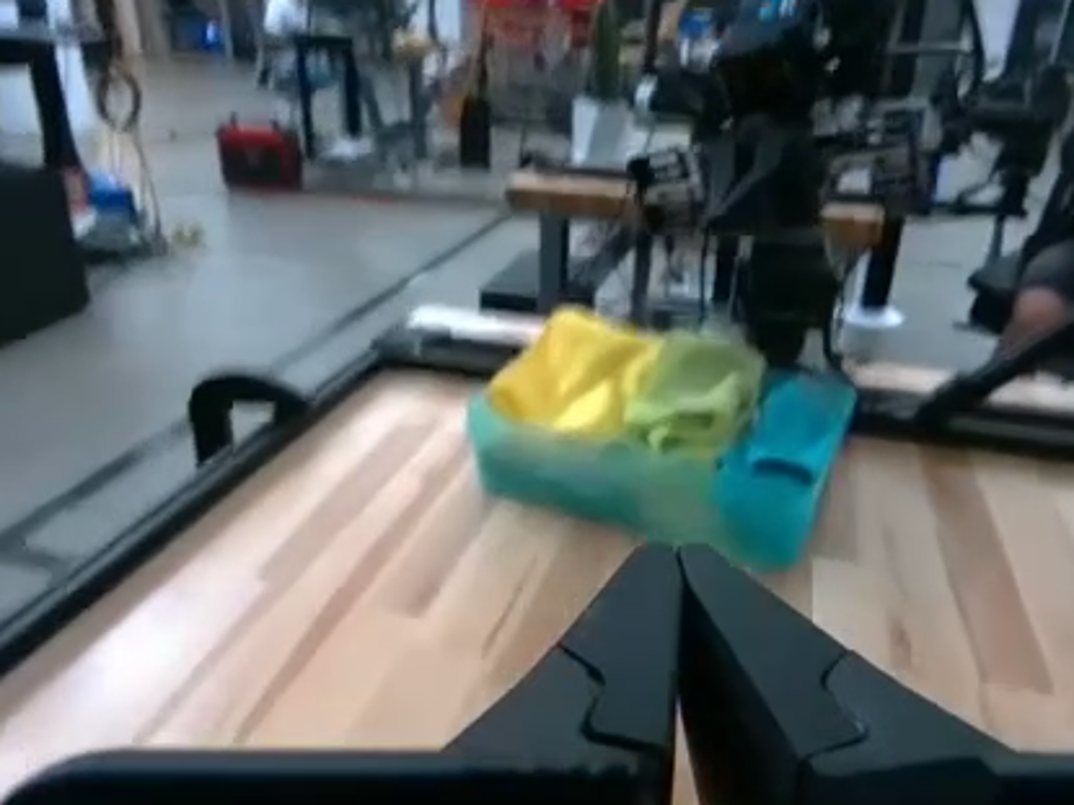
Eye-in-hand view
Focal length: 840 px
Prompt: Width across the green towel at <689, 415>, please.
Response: 8.2 cm

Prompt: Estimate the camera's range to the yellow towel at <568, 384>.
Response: 65.3 cm

